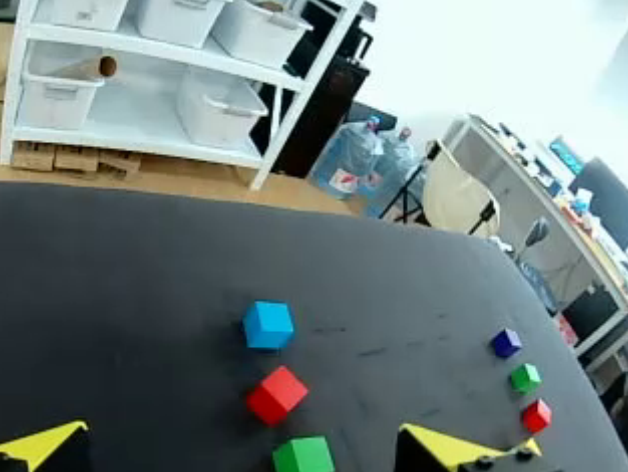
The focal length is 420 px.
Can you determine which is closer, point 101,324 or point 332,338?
point 101,324

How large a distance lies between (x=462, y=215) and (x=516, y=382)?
1247mm

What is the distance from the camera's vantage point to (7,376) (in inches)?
8.41

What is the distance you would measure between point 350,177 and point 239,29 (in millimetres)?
1020

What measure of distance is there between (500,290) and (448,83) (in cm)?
212.8

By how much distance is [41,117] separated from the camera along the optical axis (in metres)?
1.25

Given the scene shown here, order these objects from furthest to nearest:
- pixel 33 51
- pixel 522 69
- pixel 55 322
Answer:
pixel 522 69
pixel 33 51
pixel 55 322

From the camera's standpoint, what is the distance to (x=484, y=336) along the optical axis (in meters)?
0.58

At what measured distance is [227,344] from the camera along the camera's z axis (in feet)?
1.11

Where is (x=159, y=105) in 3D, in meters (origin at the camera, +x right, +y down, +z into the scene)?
(-0.676, -0.605, 1.758)

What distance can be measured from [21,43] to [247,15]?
78.4cm

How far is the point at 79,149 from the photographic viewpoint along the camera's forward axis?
1.45 metres

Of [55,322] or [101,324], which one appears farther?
[101,324]

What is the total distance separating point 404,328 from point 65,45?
58.92 inches

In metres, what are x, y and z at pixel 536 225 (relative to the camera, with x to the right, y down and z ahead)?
(0.994, -0.064, 1.691)

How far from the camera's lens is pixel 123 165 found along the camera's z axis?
152.0 cm

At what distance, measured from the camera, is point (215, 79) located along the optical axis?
1662mm

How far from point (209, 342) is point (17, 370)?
157mm

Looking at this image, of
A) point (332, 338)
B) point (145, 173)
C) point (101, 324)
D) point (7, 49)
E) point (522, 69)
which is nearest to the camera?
point (101, 324)

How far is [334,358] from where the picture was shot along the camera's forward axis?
392 mm

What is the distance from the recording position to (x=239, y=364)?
0.33 meters

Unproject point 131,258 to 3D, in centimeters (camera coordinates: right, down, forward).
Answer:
(-16.2, 1.8, 35.1)

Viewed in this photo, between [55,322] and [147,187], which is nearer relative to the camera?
[55,322]
